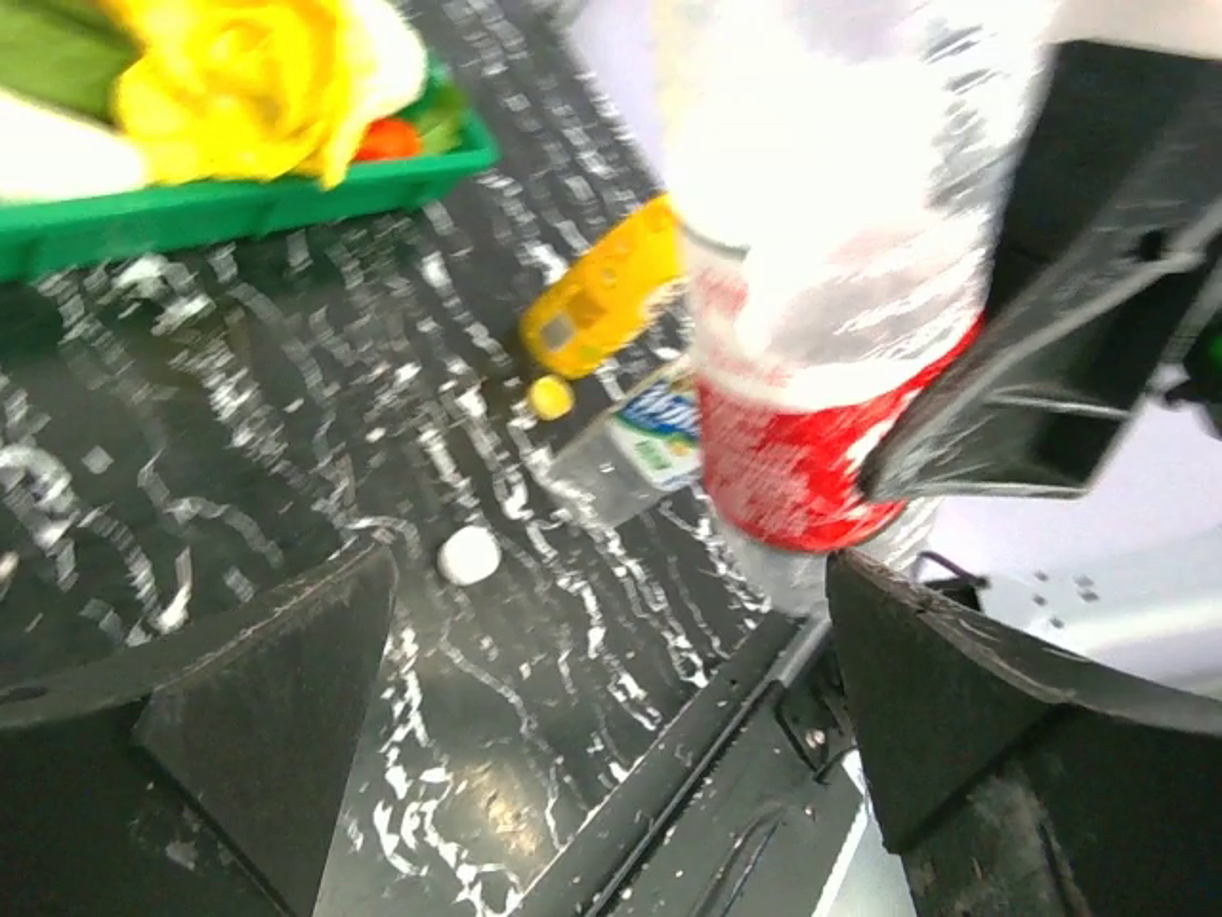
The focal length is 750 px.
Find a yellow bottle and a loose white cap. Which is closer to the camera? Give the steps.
Yellow bottle: at (602, 312), depth ≈ 52.3 cm
Loose white cap: at (468, 554), depth ≈ 43.4 cm
Compare the depths: 43.4 < 52.3
Answer: loose white cap
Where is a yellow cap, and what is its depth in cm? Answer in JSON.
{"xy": [550, 398], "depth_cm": 54.9}
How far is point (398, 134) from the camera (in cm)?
50.6
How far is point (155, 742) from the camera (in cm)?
7.2
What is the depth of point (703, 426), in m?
0.17
